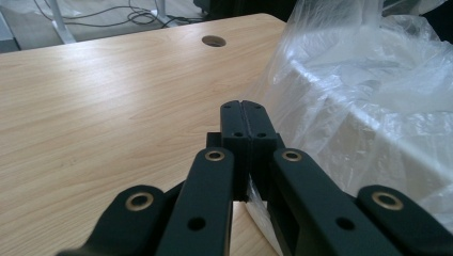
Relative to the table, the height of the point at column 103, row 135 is 0.0 centimetres.
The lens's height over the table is 20.6 centimetres.
